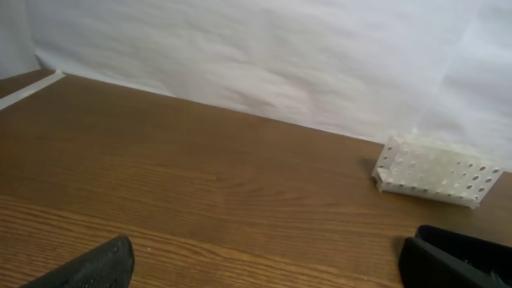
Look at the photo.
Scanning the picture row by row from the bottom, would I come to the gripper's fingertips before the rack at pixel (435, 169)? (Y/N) Y
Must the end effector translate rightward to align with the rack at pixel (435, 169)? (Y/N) Y
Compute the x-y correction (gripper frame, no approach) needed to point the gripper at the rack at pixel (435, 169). right 257 mm, then down 148 mm
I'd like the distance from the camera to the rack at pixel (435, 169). 442 mm
